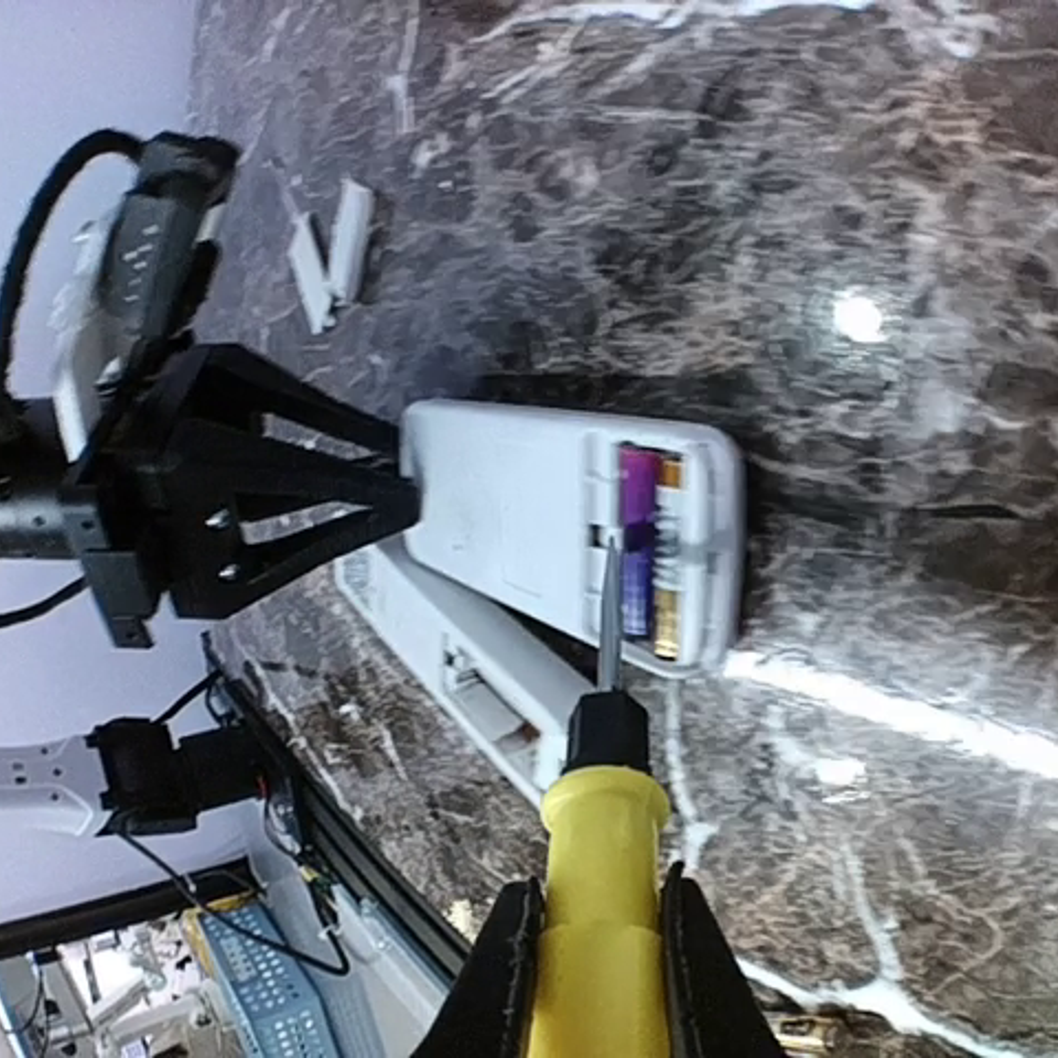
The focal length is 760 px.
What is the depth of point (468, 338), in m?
0.23
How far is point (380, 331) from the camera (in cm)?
28.0
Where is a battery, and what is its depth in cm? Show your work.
Position in the image: (635, 461)
Edges: (640, 448), (640, 638)
Size in pixels = 638 - 448 = 190 px
Actual size: about 4.2 cm
Depth = focal length * actual size / size in pixels = 760 * 4.2 / 190 = 16.8 cm
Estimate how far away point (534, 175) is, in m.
0.20
